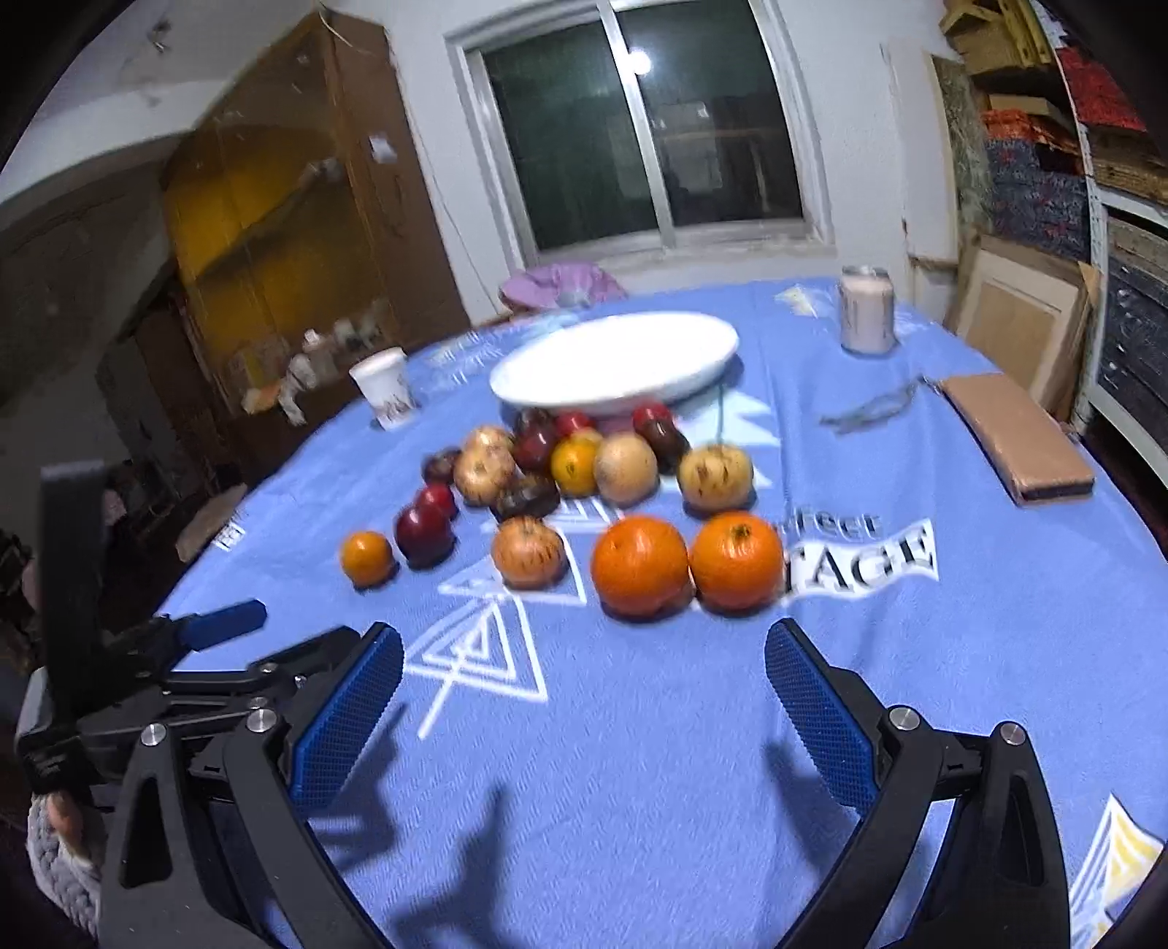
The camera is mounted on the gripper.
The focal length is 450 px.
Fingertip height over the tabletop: 0.065 metres
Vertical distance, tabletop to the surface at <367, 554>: 0.021 metres
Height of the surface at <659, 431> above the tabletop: 0.028 metres
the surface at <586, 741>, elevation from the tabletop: 0.000 metres
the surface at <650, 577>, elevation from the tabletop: 0.024 metres
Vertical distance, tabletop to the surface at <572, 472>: 0.019 metres
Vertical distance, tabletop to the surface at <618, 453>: 0.029 metres
